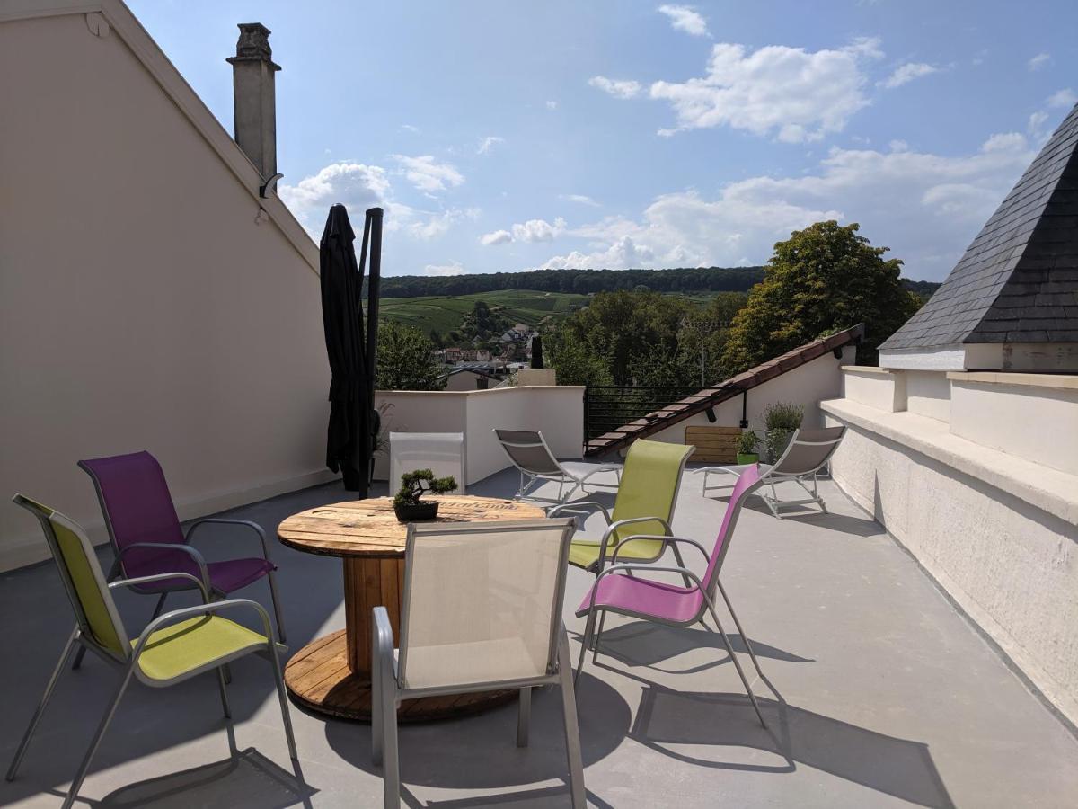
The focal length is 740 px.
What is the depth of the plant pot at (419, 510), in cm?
319.3
